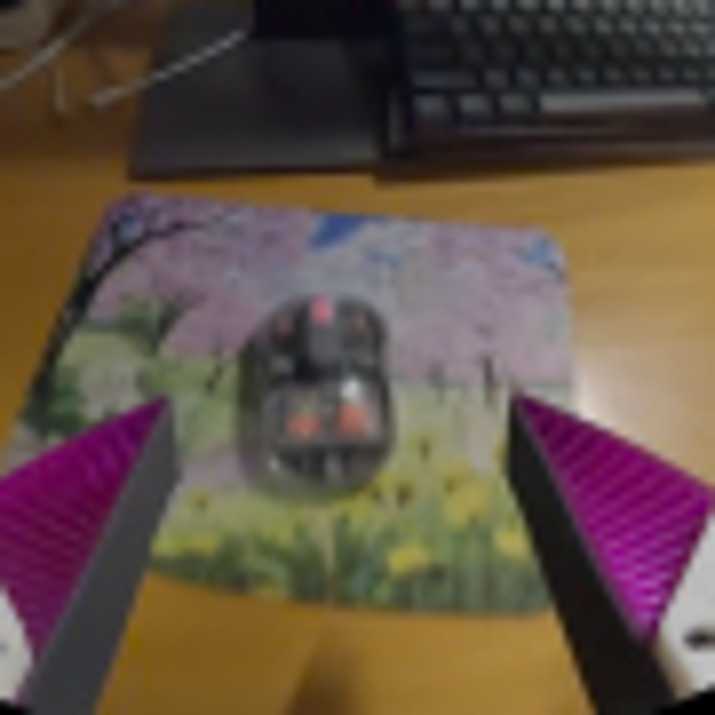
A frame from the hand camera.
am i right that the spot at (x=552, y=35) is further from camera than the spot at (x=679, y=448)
yes
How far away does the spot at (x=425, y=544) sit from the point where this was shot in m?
Depth: 0.300 m.
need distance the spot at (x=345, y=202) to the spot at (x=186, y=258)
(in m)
I get 0.098 m.
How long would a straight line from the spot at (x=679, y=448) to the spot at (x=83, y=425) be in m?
Approximately 0.289 m.
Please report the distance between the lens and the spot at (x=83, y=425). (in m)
Close to 0.319 m.
